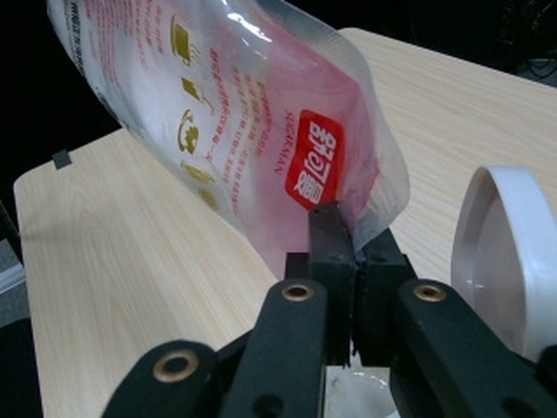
### Distance of the spot at (507, 305) from camera < 200 millimeters? Answer yes or no.
yes

### How much is the distance from the spot at (173, 305) to the spot at (359, 227) (mm)?
~272 millimeters

### Depth to the spot at (359, 227), please. Use mm.
~91 millimeters

### Which sits further from the lens, the spot at (552, 234) or the spot at (173, 305)?
the spot at (173, 305)

### Of the two, the spot at (162, 138) and the spot at (376, 333), which is closest to the camera?
the spot at (376, 333)

